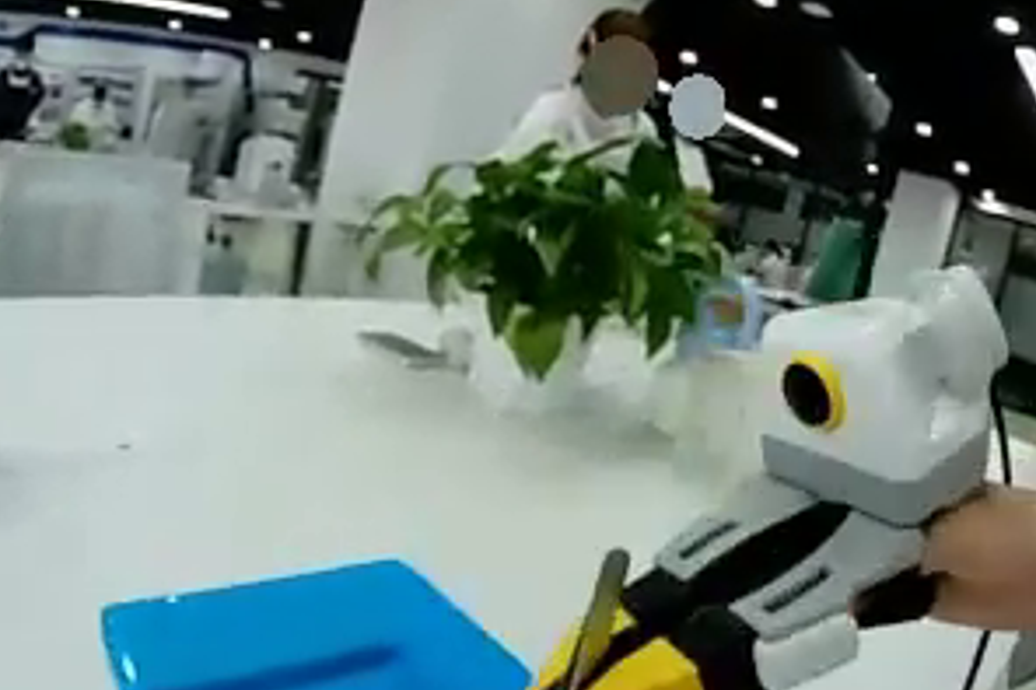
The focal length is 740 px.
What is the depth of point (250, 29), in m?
4.222
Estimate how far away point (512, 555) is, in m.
0.532
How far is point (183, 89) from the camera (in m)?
4.084
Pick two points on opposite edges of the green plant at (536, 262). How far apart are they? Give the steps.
Physical size ≈ 32.6 cm
Edges: (428, 284), (710, 228)
Apparent size = sqrt((710 - 428)^2 + (284 - 228)^2) = 288 px
